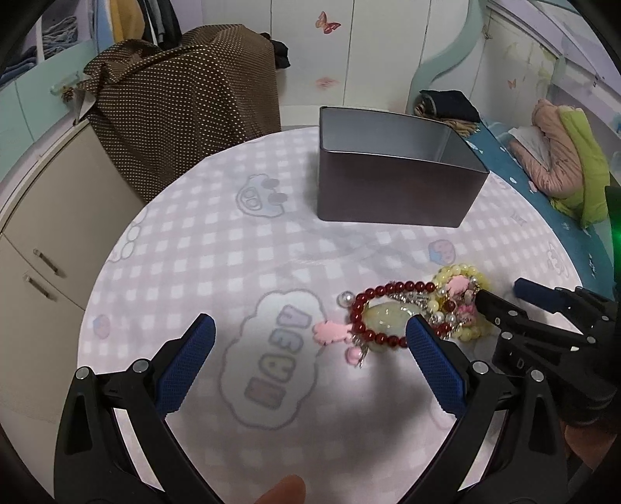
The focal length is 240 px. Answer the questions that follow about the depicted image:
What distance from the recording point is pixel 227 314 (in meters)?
0.152

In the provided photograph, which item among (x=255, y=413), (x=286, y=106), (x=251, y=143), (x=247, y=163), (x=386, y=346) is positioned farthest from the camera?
(x=286, y=106)

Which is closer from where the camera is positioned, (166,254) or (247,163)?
(166,254)

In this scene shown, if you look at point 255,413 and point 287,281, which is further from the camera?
point 287,281

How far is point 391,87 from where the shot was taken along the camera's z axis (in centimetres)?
104.1

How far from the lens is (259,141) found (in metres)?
0.285

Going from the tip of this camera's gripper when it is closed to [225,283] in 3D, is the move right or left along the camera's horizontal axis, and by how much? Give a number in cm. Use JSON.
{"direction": "left", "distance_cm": 6.2}

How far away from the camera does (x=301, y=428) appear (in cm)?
10.9

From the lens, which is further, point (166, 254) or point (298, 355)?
point (166, 254)

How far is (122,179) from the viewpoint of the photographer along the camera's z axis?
613 millimetres

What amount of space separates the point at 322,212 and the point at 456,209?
0.397 ft

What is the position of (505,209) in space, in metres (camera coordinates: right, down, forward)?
(0.243, -0.050, 0.222)

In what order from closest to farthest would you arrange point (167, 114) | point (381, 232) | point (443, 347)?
point (443, 347)
point (381, 232)
point (167, 114)

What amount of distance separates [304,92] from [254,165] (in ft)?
3.706

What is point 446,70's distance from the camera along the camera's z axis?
2.901 feet

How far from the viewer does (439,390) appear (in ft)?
0.228

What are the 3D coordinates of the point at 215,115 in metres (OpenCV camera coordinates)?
(-0.231, -0.325, 0.479)

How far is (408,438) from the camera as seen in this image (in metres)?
0.102

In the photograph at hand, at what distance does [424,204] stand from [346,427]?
6.88 inches

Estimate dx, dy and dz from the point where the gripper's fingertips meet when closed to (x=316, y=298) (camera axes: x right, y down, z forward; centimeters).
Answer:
(0.4, -0.2, 3.0)

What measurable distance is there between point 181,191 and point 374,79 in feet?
4.138

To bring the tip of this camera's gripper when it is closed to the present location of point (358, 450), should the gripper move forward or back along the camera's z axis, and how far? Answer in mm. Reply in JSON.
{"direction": "back", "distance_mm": 31}

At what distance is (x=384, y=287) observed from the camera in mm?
157

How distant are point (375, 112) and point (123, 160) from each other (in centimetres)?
79.4

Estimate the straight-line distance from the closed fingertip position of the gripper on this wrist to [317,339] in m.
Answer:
0.025

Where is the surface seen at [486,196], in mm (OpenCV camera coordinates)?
(219, -66, 234)

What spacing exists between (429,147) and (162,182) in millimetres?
779
